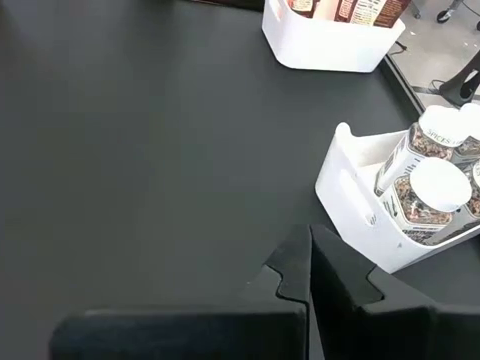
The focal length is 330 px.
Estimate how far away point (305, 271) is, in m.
0.072
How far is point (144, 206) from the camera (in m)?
0.291
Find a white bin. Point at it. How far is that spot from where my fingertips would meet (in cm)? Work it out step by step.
Where the fingertips would meet: at (309, 237), depth ≈ 10.9 cm
White bin: at (313, 44), depth ≈ 46.0 cm
Ahead = object depth − fingertip depth = 46.0 − 10.9 = 35.1 cm
Right of the fingertips ≈ 4.0 cm
Down from the fingertips ≈ -21.4 cm
Total distance = √(ahead² + right² + down²) = √(35.1² + 4.0² + (-21.4)²) = 41.3 cm
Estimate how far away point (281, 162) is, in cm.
36.9
